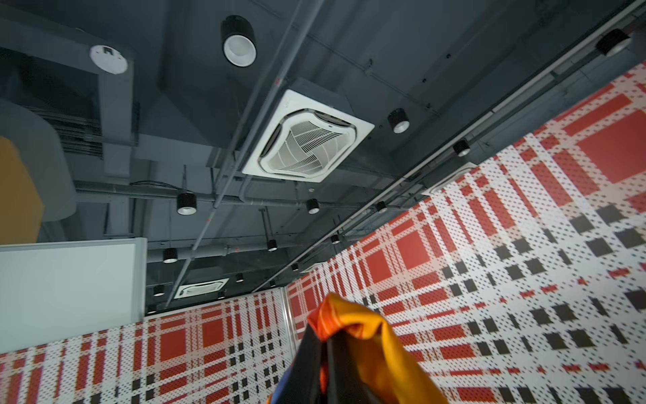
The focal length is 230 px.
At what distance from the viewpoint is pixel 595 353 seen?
32.3 cm

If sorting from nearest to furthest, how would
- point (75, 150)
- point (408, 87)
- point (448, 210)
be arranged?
point (448, 210) < point (75, 150) < point (408, 87)

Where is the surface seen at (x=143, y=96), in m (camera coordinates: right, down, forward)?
(-1.570, -0.804, 1.929)

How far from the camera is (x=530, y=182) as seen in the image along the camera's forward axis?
1.274ft

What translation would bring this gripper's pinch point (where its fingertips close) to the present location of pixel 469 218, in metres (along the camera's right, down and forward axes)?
(0.289, -0.010, 0.364)

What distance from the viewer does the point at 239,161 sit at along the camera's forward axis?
6.745 feet

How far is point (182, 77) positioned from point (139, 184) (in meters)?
1.04

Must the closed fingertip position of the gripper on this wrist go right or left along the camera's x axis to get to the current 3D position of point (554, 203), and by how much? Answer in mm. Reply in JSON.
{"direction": "right", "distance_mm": 369}

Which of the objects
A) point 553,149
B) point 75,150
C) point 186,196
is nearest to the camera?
point 553,149

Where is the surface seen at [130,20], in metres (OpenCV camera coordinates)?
(-1.405, -1.182, 1.613)

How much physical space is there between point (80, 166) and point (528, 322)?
275.6 centimetres

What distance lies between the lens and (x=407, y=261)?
0.55m

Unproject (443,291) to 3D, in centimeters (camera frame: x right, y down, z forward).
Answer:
(25.2, 18.9, 48.6)

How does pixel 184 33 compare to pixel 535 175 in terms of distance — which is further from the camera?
pixel 184 33

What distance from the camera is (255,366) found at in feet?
2.64

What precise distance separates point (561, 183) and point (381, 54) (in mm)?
2639

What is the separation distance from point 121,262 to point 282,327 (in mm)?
608

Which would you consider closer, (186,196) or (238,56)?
(238,56)

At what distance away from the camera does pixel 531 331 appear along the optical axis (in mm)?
375

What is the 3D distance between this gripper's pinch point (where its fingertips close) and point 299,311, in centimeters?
90.0

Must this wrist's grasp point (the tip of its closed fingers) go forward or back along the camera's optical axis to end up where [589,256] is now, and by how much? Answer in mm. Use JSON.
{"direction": "forward", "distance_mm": 238}

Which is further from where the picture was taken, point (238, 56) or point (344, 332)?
point (238, 56)

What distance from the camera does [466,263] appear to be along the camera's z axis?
455 mm

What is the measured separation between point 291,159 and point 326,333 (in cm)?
211.4

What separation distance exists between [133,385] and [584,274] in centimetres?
103.1

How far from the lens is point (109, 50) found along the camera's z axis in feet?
3.91

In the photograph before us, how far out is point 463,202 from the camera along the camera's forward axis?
467 mm
